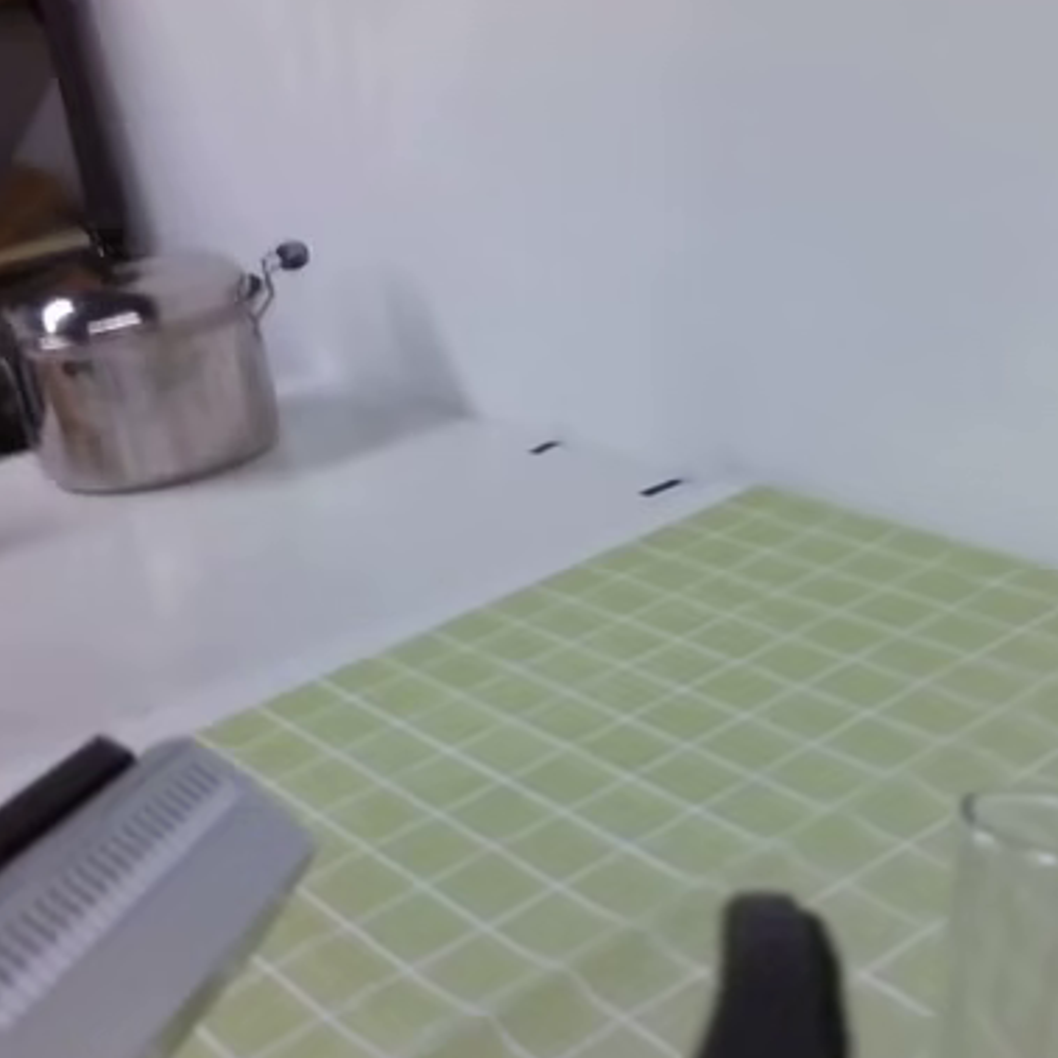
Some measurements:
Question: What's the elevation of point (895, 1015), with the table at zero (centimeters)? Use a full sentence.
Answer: Relative to the table, the height of point (895, 1015) is 0.0 centimeters.

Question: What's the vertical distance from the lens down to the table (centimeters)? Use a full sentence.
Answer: The lens's height over the table is 37.9 centimeters.

